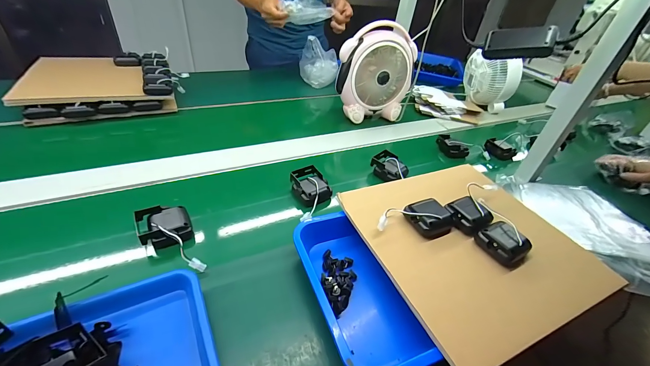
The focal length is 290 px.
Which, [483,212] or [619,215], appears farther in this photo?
[619,215]

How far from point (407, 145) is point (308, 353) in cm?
72.7

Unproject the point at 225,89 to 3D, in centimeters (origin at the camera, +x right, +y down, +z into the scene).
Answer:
(-35.7, -33.4, 104.2)

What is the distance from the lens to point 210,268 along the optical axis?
1.536ft

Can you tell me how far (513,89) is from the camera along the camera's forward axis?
3.476 ft

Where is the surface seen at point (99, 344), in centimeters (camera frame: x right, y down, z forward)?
(-24.4, 17.5, 31.4)

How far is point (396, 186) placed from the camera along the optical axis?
0.604 meters

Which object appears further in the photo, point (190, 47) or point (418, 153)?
point (190, 47)

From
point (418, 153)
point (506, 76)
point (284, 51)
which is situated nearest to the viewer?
point (418, 153)

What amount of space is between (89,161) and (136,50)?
1.704 m

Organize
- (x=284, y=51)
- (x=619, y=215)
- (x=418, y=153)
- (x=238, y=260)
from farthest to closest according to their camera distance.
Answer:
(x=284, y=51) > (x=418, y=153) > (x=619, y=215) > (x=238, y=260)

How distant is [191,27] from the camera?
6.422 ft

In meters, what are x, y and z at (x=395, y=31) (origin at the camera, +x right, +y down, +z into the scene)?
(0.206, -0.439, 0.842)

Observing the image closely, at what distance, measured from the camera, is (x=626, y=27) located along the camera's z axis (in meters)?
0.541

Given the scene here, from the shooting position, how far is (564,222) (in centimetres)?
63.8

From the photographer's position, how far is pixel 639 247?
0.597 metres

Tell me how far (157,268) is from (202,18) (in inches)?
78.64

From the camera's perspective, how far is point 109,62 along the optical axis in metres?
0.929

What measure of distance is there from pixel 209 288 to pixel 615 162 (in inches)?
40.91

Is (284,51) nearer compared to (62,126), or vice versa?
(62,126)

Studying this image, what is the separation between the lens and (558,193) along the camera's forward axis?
28.70 inches

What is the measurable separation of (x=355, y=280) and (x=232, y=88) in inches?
33.94

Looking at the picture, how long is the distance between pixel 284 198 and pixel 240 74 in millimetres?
651
